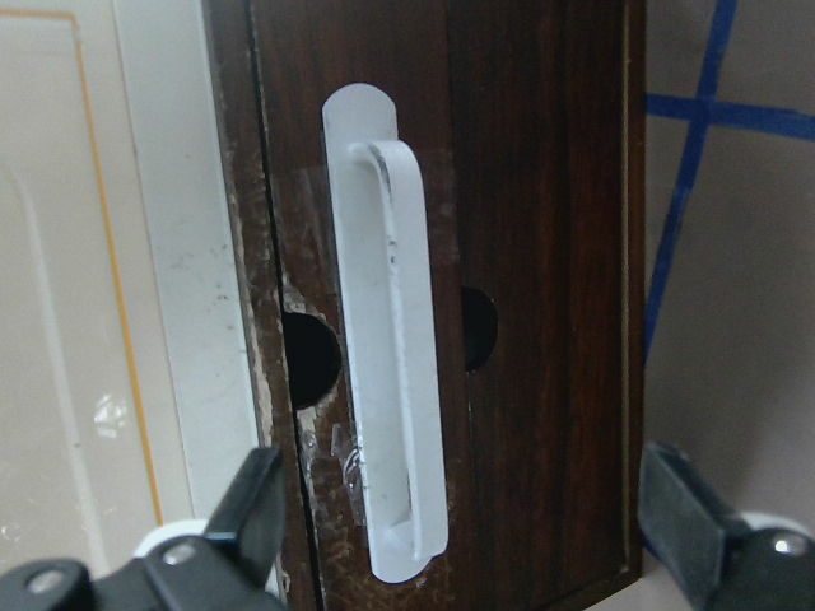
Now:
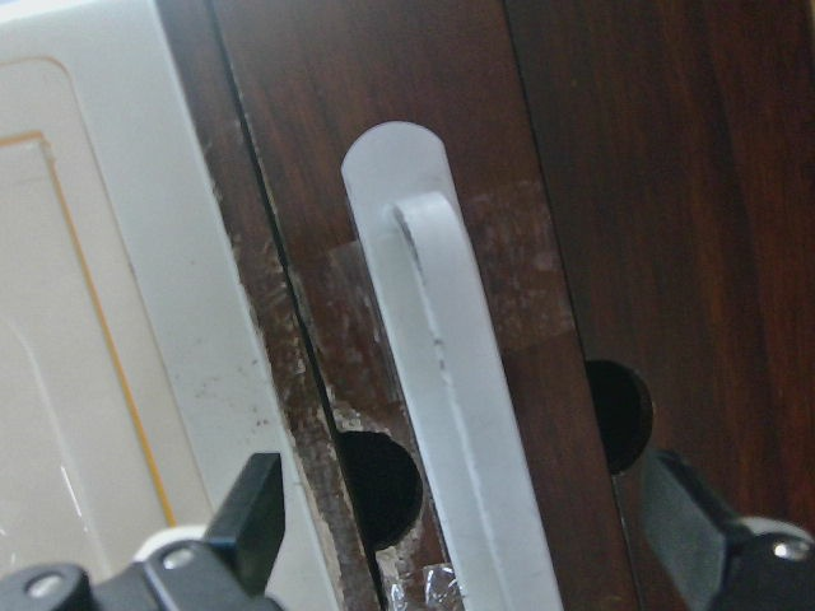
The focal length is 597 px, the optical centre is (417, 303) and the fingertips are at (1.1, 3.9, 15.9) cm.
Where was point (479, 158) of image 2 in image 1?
[416, 125]
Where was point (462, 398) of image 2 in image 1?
[403, 285]
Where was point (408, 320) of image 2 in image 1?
[353, 233]
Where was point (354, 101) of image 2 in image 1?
[338, 60]
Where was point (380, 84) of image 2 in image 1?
[357, 53]
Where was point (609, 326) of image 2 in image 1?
[480, 264]
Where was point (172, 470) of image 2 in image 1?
[141, 328]
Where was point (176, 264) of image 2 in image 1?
[174, 155]
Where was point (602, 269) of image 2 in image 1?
[482, 222]
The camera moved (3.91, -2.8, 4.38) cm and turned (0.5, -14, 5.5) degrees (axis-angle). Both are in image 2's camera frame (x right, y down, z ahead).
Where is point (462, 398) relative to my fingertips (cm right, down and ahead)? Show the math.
Same point in image 1: (403, 285)
Lens distortion: small
Corrected for the turn = (403, 285) rotated by (-0.5, 14, -5.5) degrees = (549, 284)
Parallax in y = 284 - 398 = -114 px
Pixels from centre = 284 - 303 = -19 px
Depth = (focal length × move down - pixels from centre × move ahead) / parallax = (597 × (-2.8) - (-19) × 4.38) / (-114) = (-1671.6 - (-83.22)) / (-114) = -1588.38 / (-114) = 13.9 cm
Right of the camera = (x - centre x) × depth / focal length = (462 - 417) × 13.9 / 597 = 1.0 cm
Down from the camera = (y - centre y) × depth / focal length = (398 - 303) × 13.9 / 597 = 2.2 cm
From the fingertips = (right, down, depth) - fingertips = (1.0, 2.2, 13.9) - (1.1, 3.9, 15.9) = (-0.1, -1.7, -2.0) cm
Is that point where the fingertips would close? no
